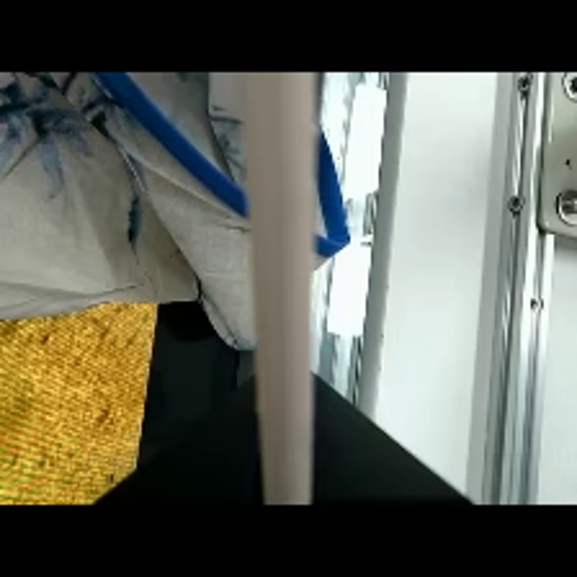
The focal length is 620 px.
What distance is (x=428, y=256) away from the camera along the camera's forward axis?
0.326 metres

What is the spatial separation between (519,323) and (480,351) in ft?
0.090

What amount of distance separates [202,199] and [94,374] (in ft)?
0.288

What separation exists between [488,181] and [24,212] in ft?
0.810

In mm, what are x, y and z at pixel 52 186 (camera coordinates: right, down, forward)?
(-77, -40, 221)

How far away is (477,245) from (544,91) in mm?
102

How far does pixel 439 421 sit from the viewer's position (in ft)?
1.065

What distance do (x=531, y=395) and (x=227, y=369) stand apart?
176 millimetres

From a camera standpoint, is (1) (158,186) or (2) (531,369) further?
(2) (531,369)

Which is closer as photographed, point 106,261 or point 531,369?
point 106,261

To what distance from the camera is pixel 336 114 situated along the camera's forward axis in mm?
307

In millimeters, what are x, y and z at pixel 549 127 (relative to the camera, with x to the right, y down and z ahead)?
(160, -98, 352)

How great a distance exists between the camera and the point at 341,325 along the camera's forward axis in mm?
307

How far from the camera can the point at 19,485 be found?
23.8cm

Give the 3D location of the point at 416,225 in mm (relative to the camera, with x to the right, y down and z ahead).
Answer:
(77, -38, 323)

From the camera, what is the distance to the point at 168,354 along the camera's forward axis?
0.887 feet

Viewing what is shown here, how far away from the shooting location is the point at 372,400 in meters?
0.311

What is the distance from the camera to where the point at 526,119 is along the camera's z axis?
35.6cm

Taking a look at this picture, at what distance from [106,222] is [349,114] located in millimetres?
145

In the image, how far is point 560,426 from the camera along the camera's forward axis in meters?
0.356
